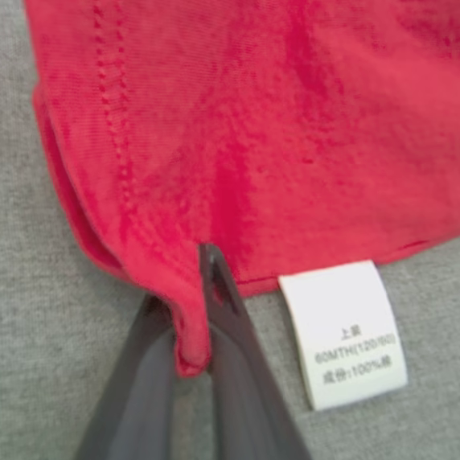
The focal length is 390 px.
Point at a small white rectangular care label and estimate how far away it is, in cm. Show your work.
Location: (345, 334)
Edge pixels: (329, 267), (361, 399)
Span in the image = √((361 - 329)² + (399 - 267)²) = 136 px
Actual span ≈ 3.2 cm
Depth = focal length · actual span / span in the image = 390 · 3.2 / 136 = 9.2 cm
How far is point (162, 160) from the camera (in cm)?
8.7
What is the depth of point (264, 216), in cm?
9.7
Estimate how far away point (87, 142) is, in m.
0.078
